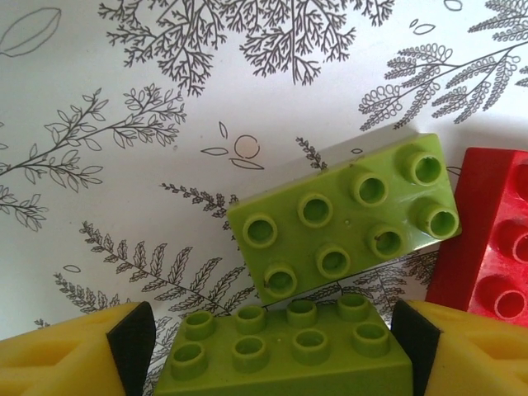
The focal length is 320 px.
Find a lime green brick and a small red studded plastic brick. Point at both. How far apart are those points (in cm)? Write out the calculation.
Lime green brick: at (336, 350), depth ≈ 8.1 cm
Small red studded plastic brick: at (481, 270), depth ≈ 8.8 cm
Offset in the image plane ≈ 4.6 cm
Depth offset = 8.8 - 8.1 = 0.7 cm
Straight-line distance = √(offset in the image plane² + depth offset²) = √(4.6² + 0.7²) = 4.7 cm
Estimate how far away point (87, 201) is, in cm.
9.8
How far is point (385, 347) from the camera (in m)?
0.079
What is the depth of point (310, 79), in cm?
9.4
